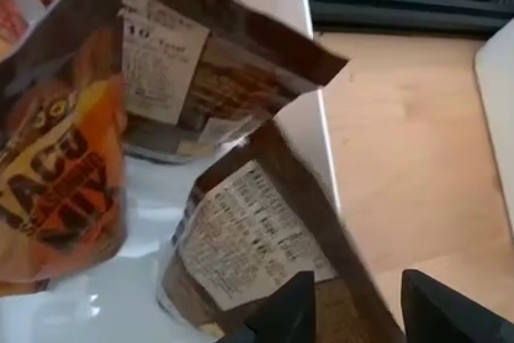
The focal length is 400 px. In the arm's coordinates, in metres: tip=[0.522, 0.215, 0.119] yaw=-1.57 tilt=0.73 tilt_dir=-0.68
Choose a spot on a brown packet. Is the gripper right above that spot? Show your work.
Brown packet: pixel (21, 157)
Where the gripper would land: (231, 296)
Error right in the image: about -0.081 m
Error up in the image: about 0.030 m
Image right, in the arm's axes = (cos(yaw), sin(yaw)) = (cos(-1.57), sin(-1.57)) = (0.001, -1.000)
Image up, in the arm's axes = (-sin(yaw), cos(yaw)) = (1.000, 0.001)
Move = error right * image right + error up * image up = -0.081 * (0.001, -1.000) + 0.030 * (1.000, 0.001) = (0.030, 0.081) m
New position = tip + move = (0.522, 0.215) + (0.030, 0.081) = (0.552, 0.296) m
Length of the move = sqrt(0.030^2 + 0.081^2) = 0.086 m
Lined up (within 0.02 m)? 0.086 >= 0.02, so no
